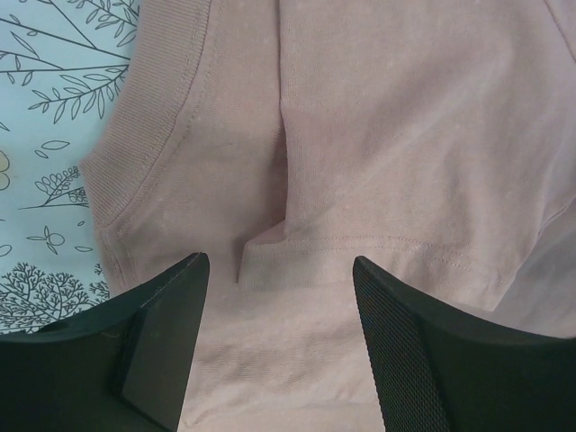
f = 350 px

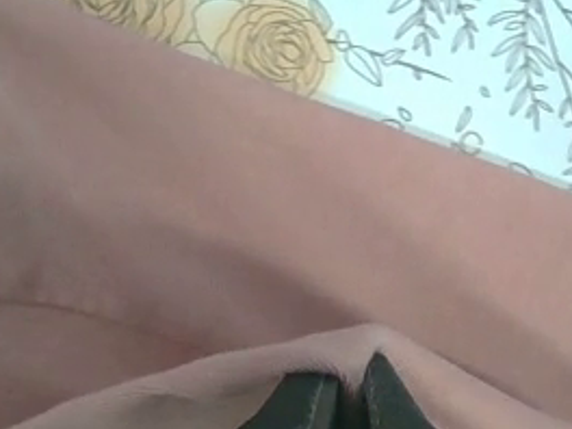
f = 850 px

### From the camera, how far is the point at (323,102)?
21.6 centimetres

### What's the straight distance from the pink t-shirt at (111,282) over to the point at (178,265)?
1.6 centimetres

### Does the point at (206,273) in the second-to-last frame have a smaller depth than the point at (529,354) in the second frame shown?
yep

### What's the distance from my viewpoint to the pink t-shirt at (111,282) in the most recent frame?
20.4 centimetres

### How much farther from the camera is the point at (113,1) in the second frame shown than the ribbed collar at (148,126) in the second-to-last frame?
7.1 centimetres

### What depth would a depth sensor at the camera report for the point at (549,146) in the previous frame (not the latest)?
18.5 centimetres

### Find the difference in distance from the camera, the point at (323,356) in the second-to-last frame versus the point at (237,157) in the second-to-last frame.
6.1 centimetres

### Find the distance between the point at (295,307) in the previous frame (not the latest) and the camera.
19.0 centimetres

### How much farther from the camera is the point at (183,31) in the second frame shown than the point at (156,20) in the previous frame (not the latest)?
8.8 centimetres

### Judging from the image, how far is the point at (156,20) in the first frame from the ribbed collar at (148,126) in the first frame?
3.7 centimetres

